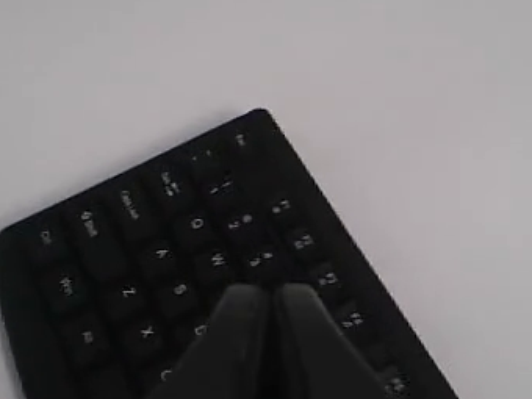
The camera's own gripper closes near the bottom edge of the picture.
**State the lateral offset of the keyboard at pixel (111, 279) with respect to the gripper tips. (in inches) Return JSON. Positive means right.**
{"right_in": -2.4}

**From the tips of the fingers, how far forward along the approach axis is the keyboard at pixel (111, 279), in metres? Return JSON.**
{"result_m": 0.181}

